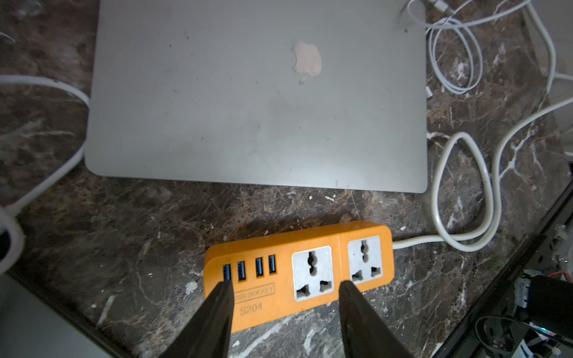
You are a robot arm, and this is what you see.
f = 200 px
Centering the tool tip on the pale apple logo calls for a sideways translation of 0.023 m to the right.
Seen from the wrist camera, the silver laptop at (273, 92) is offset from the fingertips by 0.009 m to the left.
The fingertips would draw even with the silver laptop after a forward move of 0.118 m.
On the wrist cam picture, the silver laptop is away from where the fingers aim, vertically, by 0.072 m up.
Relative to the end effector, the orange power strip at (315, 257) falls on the right.
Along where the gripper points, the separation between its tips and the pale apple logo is 0.144 m.
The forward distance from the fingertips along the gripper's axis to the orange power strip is 0.051 m.
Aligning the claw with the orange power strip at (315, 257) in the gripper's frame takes 0.024 m to the right and 0.034 m down.
